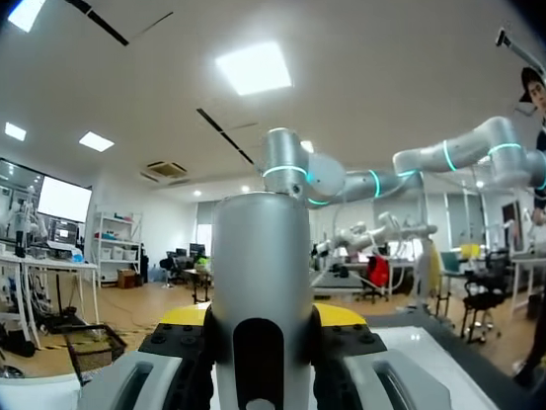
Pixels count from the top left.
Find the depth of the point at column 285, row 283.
Estimated at 7.9 cm.

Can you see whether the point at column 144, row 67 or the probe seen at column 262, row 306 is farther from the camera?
Probably the point at column 144, row 67.

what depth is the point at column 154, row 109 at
Approximately 215.1 cm.

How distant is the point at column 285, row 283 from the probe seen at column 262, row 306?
It comes to 1.3 cm.

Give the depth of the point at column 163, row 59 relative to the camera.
The point at column 163, row 59 sits about 145.2 cm away.

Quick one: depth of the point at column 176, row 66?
Approximately 158.1 cm.

